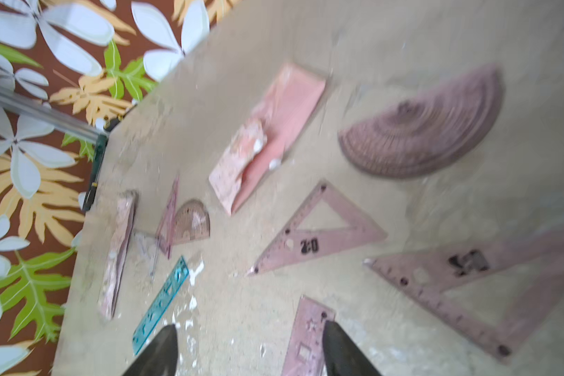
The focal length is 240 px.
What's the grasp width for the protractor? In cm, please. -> 5.4 cm
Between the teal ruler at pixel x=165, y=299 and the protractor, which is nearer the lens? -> The protractor
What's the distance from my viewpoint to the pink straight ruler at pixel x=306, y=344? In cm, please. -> 18.4 cm
